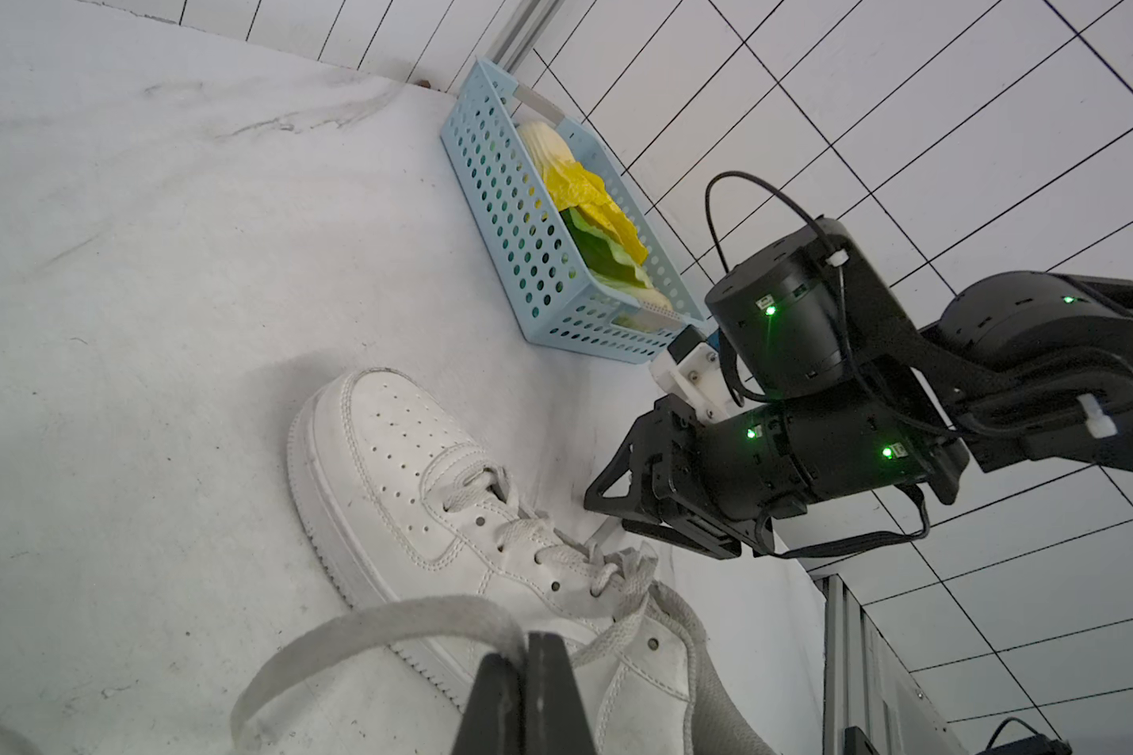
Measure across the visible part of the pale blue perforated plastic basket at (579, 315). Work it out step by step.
Real span ≈ 30.8 cm
Opposite edges: (465, 81), (638, 362)
Apparent span = sqrt((638 - 465)^2 + (362 - 81)^2) = 330 px
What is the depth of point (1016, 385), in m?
0.208
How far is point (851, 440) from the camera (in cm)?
23.4
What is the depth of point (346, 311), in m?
0.333
